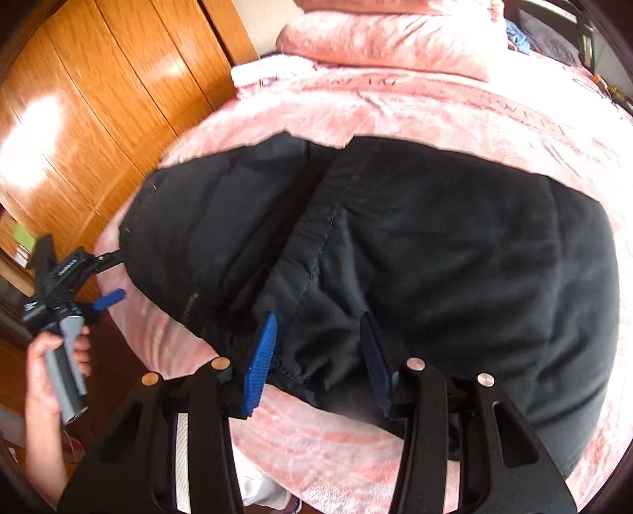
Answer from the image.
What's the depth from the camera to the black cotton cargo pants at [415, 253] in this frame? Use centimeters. Relative to the camera, the black cotton cargo pants at [415, 253] sits at a depth of 13.8 centimeters.
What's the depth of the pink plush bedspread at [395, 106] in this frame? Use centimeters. Relative to the camera, the pink plush bedspread at [395, 106] sits at a depth of 32.7 centimeters.
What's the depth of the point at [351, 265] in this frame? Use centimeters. Relative to the camera, the point at [351, 265] sits at a depth of 14.6 centimeters.
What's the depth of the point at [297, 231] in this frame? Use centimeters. Relative to the camera, the point at [297, 231] sits at a depth of 15.9 centimeters.
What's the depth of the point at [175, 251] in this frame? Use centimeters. Relative to the camera, the point at [175, 251] sits at a depth of 22.7 centimeters.
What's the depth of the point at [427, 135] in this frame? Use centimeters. Relative to the camera, the point at [427, 135] sits at a depth of 26.4 centimeters.
